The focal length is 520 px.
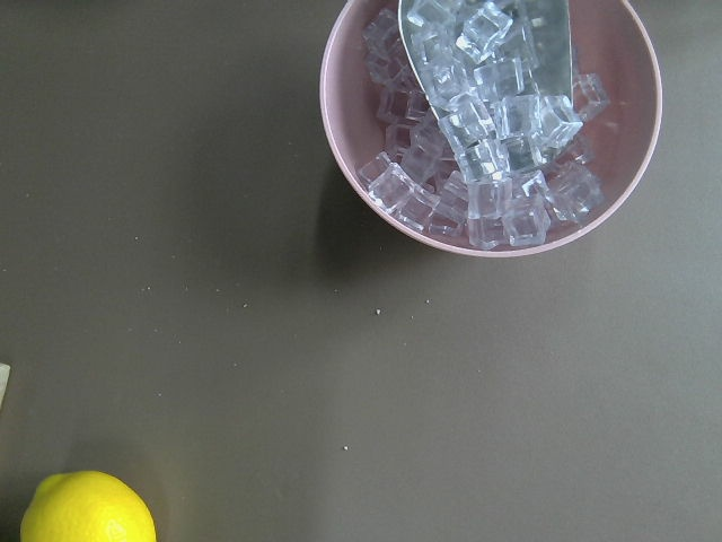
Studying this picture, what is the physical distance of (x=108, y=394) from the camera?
37.8 centimetres

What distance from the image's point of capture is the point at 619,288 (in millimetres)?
384

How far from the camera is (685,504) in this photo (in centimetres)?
36.5

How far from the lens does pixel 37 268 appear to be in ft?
1.279

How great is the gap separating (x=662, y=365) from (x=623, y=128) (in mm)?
174

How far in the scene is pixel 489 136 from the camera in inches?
12.08

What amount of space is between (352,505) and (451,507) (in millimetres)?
70

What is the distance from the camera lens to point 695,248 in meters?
0.387

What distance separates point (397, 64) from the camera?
34.5 cm

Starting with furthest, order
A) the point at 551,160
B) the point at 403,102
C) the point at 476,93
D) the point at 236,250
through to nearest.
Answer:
the point at 236,250
the point at 403,102
the point at 551,160
the point at 476,93

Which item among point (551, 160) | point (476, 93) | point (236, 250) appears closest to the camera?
point (476, 93)

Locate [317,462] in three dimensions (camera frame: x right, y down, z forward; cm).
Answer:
(-3.2, 13.7, 37.1)

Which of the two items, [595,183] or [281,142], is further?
[281,142]

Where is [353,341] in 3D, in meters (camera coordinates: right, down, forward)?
(-0.006, 0.053, 0.381)

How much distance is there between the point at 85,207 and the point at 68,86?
0.325ft

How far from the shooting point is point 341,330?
38.2 centimetres

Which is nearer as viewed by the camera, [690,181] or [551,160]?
[551,160]

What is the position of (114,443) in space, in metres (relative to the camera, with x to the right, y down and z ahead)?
(-0.178, 0.125, 0.374)

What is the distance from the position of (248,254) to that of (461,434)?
0.666 ft

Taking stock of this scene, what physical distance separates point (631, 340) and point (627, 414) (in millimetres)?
53

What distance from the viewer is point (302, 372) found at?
1.243 feet

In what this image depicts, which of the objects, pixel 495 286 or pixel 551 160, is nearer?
pixel 551 160

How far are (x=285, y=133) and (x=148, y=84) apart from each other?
0.116 meters
